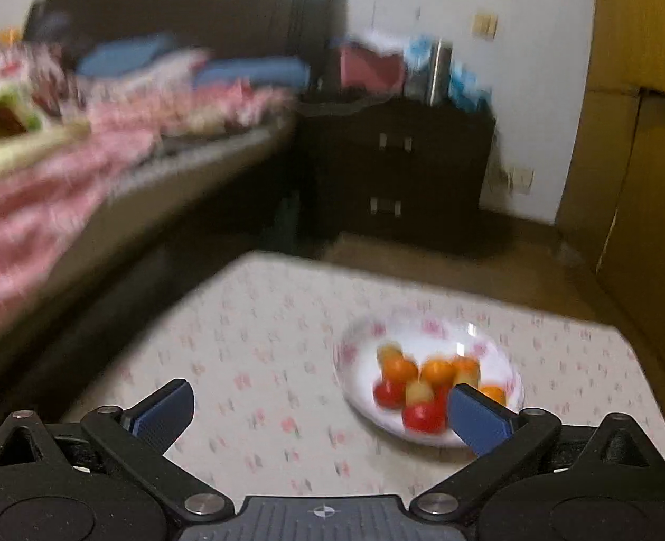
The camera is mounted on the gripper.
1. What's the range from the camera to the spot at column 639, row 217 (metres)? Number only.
0.866
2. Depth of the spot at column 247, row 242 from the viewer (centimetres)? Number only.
81.5
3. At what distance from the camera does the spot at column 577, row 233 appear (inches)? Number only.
49.9
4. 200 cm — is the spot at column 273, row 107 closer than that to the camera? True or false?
true
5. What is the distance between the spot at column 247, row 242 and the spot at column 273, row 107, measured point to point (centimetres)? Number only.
36.5
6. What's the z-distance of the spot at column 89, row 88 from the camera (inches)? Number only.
42.6
